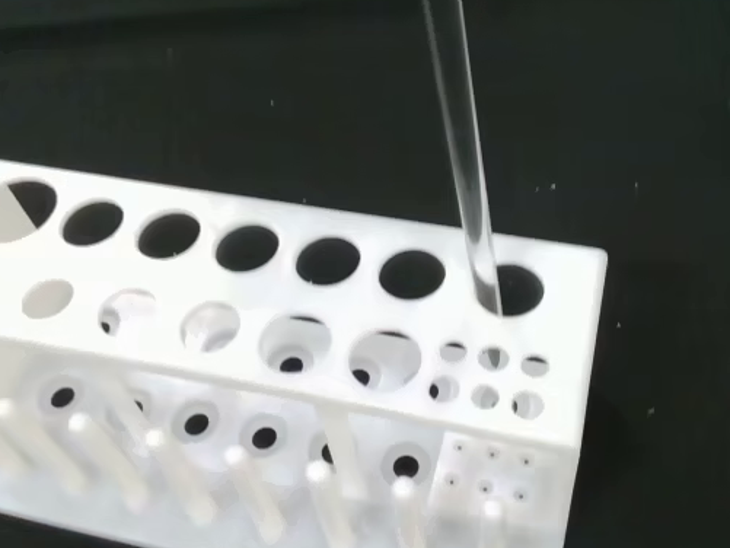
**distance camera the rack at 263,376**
26.7 cm

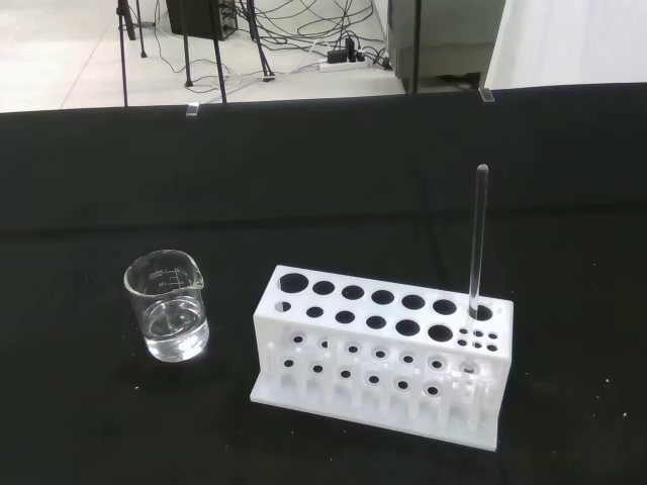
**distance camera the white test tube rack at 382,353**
54.4 cm

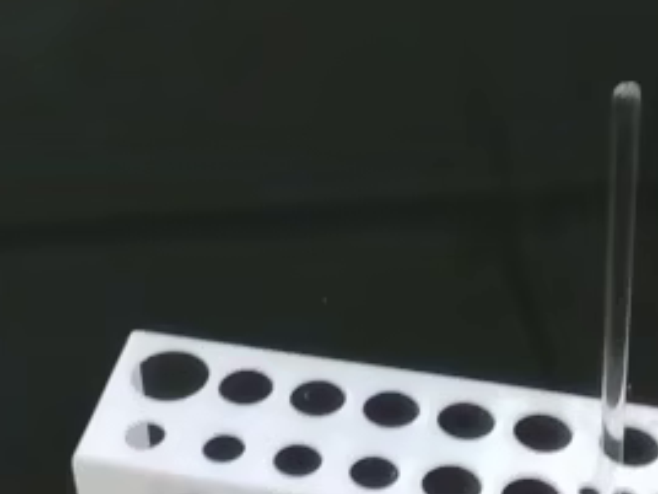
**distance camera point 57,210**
80.3 cm

